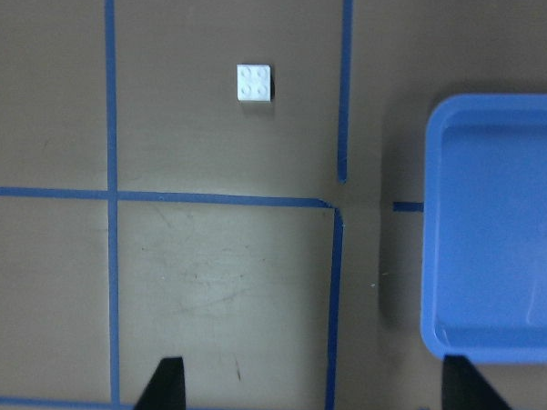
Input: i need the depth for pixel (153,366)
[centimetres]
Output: The z-distance from the camera to pixel (153,366) is 47.4 centimeters.
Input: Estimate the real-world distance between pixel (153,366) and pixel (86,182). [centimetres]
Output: A straight line from pixel (153,366) to pixel (86,182) would be 21.7 centimeters long.
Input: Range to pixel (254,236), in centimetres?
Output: The depth of pixel (254,236) is 44.9 centimeters.
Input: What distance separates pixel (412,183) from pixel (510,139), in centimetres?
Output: The estimated distance from pixel (510,139) to pixel (412,183) is 10.5 centimeters.
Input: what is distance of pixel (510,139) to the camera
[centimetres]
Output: The distance from the camera to pixel (510,139) is 41.9 centimeters.
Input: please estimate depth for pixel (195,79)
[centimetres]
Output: The photo places pixel (195,79) at a depth of 43.1 centimeters.
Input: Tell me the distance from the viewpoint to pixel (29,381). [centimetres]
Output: The scene depth at pixel (29,381) is 48.3 centimeters.
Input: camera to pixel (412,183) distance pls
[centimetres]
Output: In camera coordinates, pixel (412,183) has a depth of 43.4 centimeters.
